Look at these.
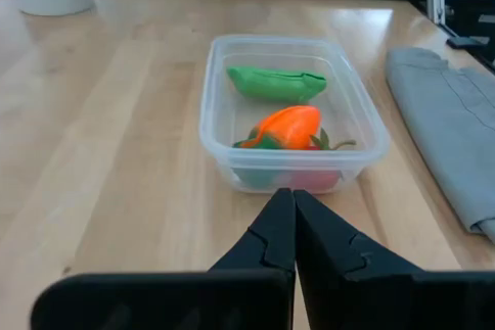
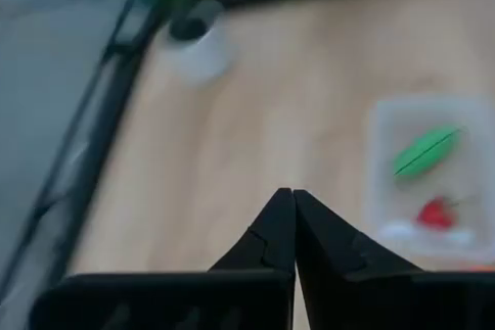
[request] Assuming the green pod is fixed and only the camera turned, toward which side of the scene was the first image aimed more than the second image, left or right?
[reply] right
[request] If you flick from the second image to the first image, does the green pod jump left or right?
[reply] left
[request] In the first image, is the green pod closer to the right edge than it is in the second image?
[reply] no
